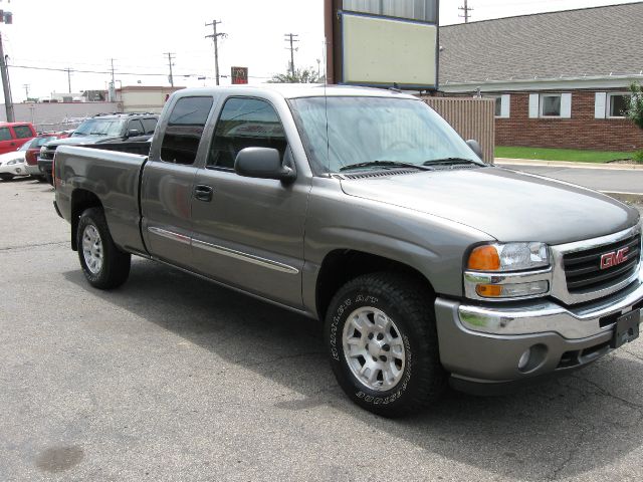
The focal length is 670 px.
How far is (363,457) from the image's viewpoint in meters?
3.44

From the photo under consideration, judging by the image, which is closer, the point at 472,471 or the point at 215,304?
the point at 472,471

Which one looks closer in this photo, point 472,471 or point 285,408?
point 472,471

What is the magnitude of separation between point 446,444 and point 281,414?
983mm

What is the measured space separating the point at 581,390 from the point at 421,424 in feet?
3.84

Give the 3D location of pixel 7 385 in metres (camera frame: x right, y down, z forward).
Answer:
(-2.09, 0.96, 4.43)

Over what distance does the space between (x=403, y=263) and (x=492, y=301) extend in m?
0.57

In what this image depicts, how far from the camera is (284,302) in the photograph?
446 cm

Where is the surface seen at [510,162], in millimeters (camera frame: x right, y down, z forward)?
(6679, -2781, 23500)

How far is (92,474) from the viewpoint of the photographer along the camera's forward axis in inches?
131

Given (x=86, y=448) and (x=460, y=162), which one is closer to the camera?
(x=86, y=448)

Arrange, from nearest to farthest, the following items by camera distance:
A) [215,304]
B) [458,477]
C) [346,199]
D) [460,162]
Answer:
[458,477], [346,199], [460,162], [215,304]

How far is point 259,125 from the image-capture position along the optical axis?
468cm

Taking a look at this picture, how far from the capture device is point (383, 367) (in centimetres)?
385

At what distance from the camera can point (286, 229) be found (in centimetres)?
429

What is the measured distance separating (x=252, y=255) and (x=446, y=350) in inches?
65.3

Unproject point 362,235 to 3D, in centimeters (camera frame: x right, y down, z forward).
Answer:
(23, -3, 379)

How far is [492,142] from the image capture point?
17.0 metres

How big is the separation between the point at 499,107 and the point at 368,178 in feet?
91.1

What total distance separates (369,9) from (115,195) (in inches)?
387

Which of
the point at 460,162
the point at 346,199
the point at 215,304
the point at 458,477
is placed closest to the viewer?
the point at 458,477

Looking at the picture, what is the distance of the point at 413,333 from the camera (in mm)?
3539

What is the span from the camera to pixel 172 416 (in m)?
3.93
